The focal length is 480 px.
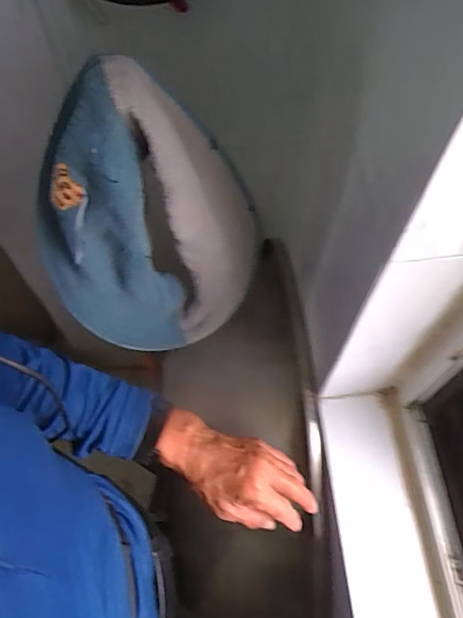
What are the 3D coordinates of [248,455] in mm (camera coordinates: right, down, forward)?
(17, 156, 510)

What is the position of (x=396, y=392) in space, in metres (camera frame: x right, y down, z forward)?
(0.203, 0.103, 0.587)

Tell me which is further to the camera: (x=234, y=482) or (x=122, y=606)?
(x=234, y=482)

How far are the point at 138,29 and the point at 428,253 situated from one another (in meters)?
0.489

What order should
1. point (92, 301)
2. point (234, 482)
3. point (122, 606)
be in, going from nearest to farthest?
point (122, 606)
point (234, 482)
point (92, 301)

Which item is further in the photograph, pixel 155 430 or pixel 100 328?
pixel 100 328

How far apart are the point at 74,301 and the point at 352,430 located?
36.7 centimetres

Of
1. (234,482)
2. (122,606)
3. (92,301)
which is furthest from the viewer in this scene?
(92,301)

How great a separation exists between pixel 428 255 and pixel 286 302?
358 millimetres

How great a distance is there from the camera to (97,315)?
22.53 inches

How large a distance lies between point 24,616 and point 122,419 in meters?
0.265

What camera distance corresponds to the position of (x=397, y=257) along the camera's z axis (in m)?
0.338

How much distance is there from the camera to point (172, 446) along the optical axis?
1.652ft

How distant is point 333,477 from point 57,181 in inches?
17.48

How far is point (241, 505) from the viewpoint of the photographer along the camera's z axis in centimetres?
49.9

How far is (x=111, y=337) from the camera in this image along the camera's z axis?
0.615 meters

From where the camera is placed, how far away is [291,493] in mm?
513

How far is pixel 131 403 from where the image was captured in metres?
0.511

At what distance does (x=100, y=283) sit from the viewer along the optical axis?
1.686 ft

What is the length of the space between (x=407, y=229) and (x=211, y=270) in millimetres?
282

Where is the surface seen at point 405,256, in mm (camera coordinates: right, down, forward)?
(123, -37, 338)

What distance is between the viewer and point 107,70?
1.142 ft

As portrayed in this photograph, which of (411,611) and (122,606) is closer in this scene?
(122,606)
